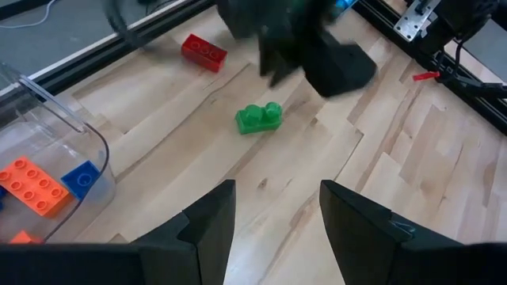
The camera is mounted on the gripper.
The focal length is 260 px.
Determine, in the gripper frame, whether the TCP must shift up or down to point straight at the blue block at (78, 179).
down
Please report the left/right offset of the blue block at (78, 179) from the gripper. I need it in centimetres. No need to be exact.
left 21
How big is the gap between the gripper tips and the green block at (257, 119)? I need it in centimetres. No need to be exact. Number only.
27
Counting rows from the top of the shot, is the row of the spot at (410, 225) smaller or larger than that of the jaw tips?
larger
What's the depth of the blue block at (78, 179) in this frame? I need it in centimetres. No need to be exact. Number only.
28
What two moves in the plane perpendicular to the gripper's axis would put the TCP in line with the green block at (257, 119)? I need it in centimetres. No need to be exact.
left 1 and down 4
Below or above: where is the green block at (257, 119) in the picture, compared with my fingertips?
above
